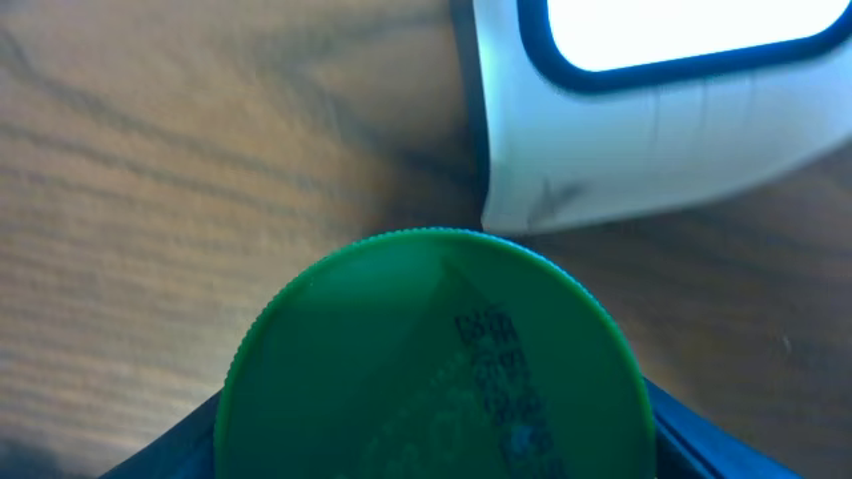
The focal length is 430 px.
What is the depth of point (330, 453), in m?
0.069
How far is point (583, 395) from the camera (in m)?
0.069
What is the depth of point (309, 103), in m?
0.150
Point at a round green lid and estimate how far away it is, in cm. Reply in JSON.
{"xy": [433, 365], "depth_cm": 7.1}
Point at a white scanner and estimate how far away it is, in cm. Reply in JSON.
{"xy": [655, 101], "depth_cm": 8.3}
